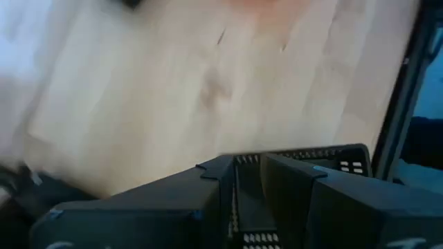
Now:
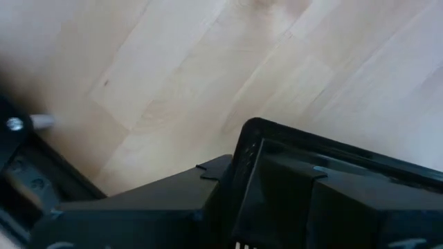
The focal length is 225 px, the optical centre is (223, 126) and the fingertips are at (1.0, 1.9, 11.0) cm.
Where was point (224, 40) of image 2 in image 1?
[197, 122]
